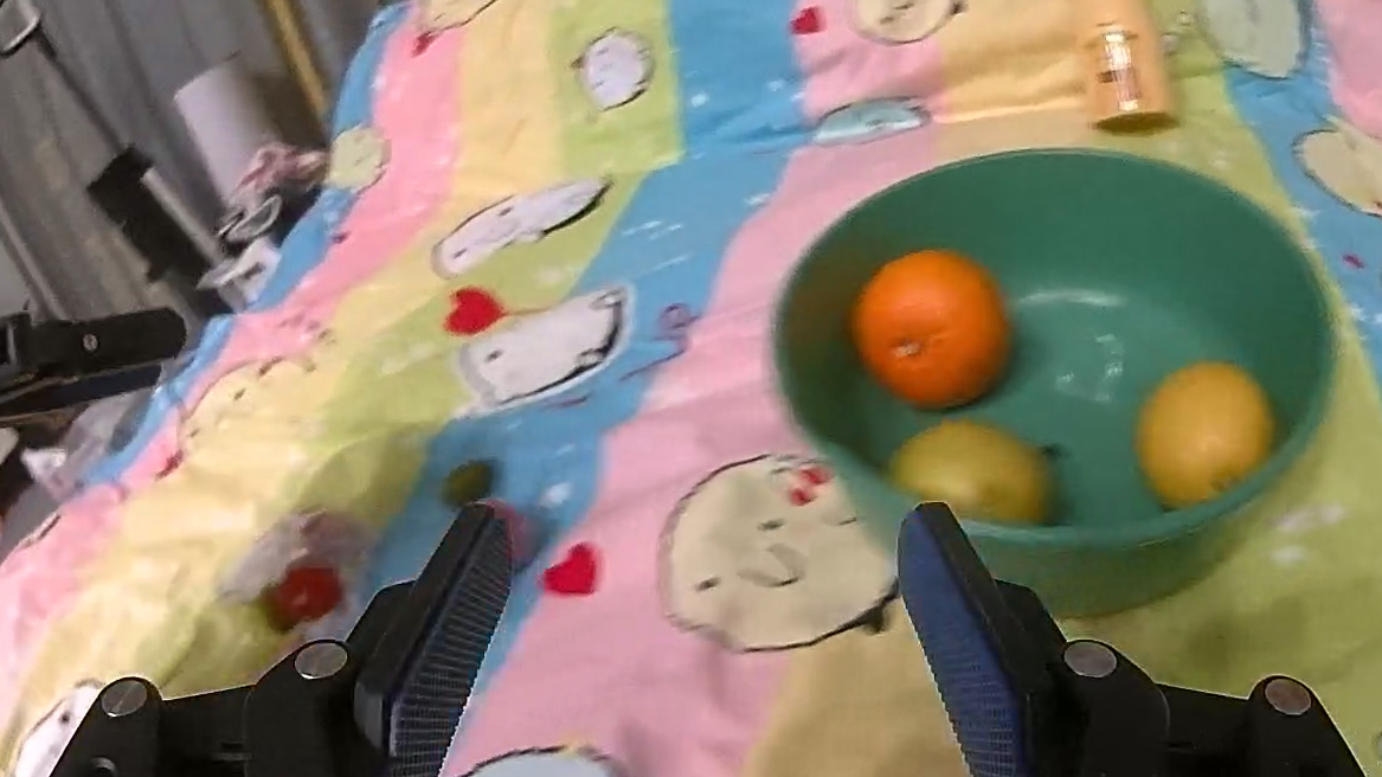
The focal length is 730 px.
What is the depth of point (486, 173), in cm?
72.2
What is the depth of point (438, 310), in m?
0.501
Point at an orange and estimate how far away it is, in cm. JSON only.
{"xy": [927, 319], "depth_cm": 28.1}
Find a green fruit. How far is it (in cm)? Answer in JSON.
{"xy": [974, 468], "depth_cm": 21.8}
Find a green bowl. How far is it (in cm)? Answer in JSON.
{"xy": [1131, 270], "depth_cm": 29.5}
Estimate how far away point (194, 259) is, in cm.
130.5
